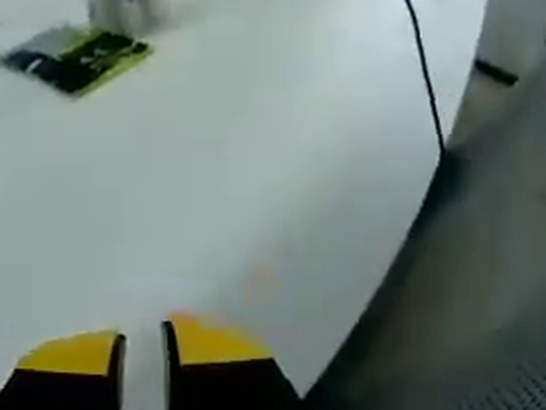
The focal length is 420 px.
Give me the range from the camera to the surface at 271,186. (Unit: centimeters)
Looks like 28.5 cm.
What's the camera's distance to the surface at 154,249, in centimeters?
Estimated at 23.6 cm.
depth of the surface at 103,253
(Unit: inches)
Depth: 9.0 in.
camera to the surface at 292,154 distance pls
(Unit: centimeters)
The depth is 31.1 cm.
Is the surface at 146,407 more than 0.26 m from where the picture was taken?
No.
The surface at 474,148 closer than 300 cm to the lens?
Yes.
